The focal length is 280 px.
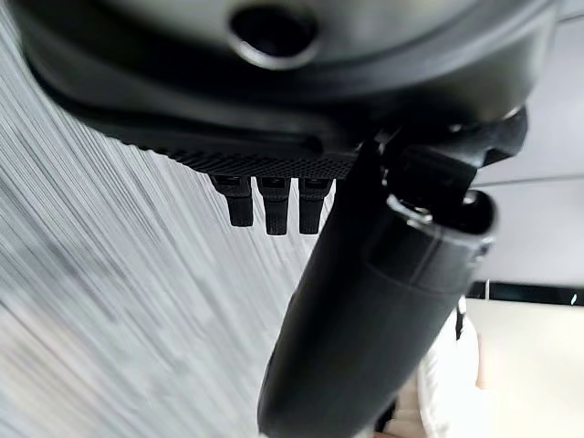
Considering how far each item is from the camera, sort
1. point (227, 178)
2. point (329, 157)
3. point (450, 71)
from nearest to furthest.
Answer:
point (450, 71) → point (329, 157) → point (227, 178)

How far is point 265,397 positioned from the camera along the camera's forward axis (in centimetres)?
8.7

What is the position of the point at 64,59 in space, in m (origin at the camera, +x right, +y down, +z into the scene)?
(-0.046, -0.033, 0.053)

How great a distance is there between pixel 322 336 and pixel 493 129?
0.06 metres

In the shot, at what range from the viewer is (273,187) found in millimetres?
156

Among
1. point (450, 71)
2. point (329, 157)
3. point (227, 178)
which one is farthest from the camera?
point (227, 178)

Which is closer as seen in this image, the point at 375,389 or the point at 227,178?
the point at 375,389

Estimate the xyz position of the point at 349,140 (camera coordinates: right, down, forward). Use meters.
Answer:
(0.010, -0.021, 0.065)

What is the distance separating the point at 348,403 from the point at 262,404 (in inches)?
1.21

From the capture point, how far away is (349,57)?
5.1 cm

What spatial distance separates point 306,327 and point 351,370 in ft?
0.05

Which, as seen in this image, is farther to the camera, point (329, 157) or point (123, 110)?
point (329, 157)

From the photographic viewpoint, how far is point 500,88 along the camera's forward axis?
0.06 metres

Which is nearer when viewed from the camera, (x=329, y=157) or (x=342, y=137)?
(x=342, y=137)

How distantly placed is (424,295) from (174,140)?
68mm

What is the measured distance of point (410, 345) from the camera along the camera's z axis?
6.5cm

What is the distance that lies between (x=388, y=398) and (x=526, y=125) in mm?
77

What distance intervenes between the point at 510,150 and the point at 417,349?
51 millimetres

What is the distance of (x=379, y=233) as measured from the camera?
0.06 metres

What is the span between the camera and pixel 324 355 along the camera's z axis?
6.9 centimetres

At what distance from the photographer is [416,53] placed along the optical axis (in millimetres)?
50

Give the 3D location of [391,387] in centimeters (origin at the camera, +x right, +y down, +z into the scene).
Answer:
(2.2, 4.1, 7.2)

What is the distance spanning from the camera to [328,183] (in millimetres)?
141
